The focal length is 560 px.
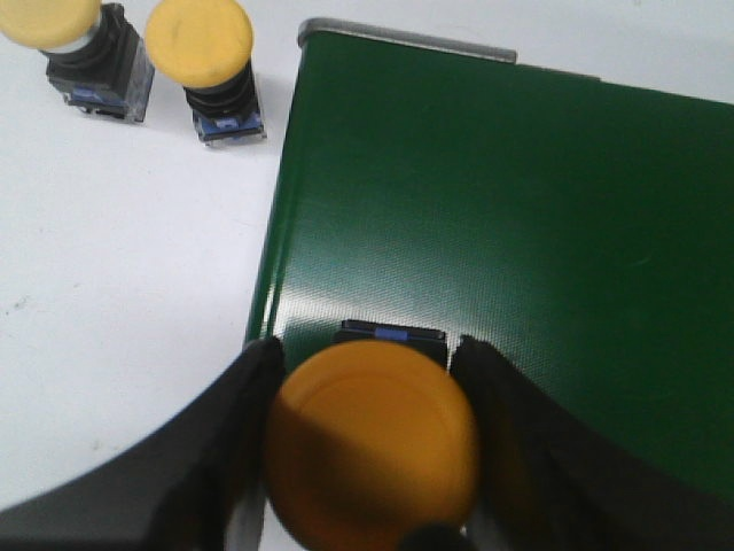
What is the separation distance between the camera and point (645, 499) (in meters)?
0.067

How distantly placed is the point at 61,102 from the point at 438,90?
7.24 inches

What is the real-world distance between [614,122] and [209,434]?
18.6cm

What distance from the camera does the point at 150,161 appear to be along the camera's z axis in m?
0.268

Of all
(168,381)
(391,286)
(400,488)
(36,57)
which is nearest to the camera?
(400,488)

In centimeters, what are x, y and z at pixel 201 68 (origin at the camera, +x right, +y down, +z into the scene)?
(-5.9, -6.5, 20.2)

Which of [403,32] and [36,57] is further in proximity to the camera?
[36,57]

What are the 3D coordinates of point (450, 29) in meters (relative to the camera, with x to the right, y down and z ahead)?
(0.042, -0.111, 0.286)

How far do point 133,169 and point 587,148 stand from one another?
0.657 feet

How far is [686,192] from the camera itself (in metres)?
0.205

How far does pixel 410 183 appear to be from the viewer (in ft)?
0.659

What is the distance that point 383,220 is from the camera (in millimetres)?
198

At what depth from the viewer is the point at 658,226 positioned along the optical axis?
0.203m

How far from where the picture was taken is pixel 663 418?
19.2 centimetres

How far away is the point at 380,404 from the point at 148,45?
164 mm

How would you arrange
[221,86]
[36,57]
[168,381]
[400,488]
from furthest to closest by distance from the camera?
[36,57] > [168,381] > [221,86] > [400,488]

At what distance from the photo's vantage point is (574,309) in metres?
0.196

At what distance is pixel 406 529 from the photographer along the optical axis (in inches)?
3.72

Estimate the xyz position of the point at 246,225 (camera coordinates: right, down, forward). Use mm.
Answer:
(-58, -11, 265)

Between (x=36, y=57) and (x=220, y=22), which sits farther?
(x=36, y=57)

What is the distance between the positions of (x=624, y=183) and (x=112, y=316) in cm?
22.1

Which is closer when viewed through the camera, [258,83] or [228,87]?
[228,87]

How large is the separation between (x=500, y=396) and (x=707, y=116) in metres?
0.170
